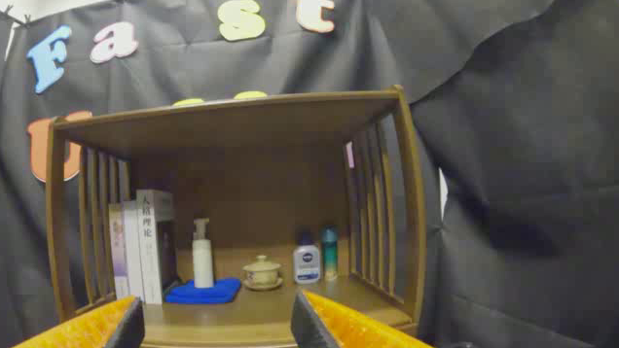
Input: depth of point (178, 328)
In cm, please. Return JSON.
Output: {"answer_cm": 40.7}
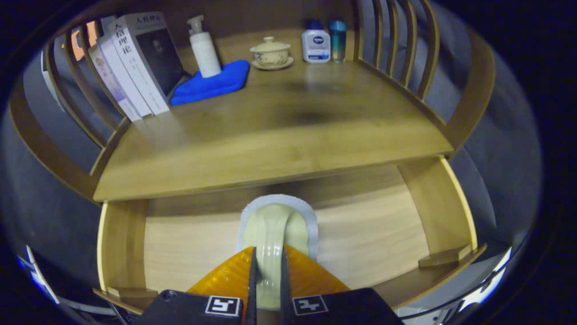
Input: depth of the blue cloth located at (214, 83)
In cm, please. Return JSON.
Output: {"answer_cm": 27.9}
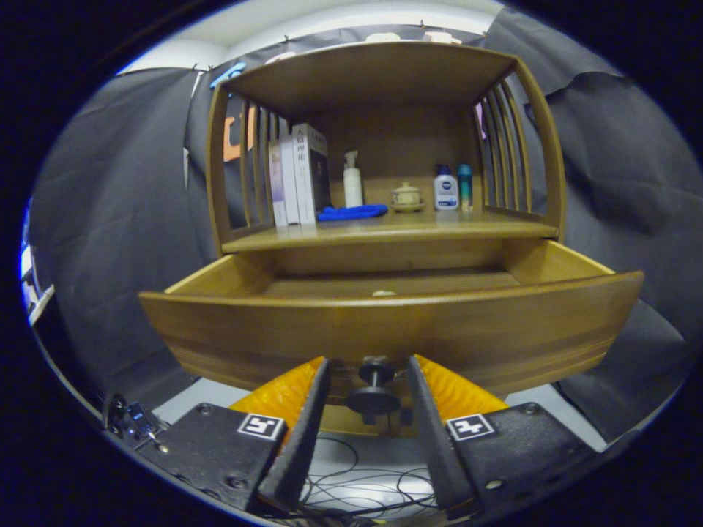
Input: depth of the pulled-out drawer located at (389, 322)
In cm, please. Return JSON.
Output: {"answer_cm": 13.1}
